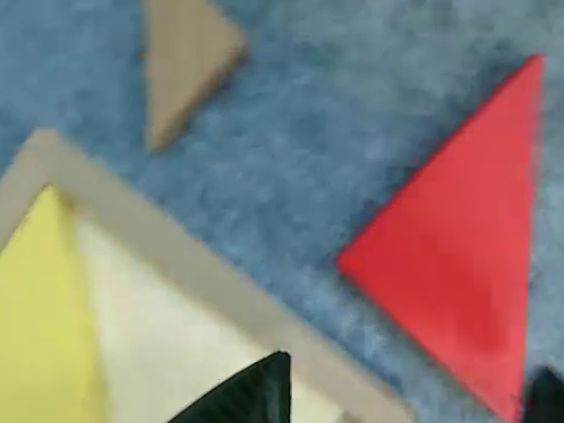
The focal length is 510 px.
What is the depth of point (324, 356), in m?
0.132
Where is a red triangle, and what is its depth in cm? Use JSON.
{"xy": [463, 260], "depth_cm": 13.1}
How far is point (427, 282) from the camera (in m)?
0.132
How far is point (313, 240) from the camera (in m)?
0.136
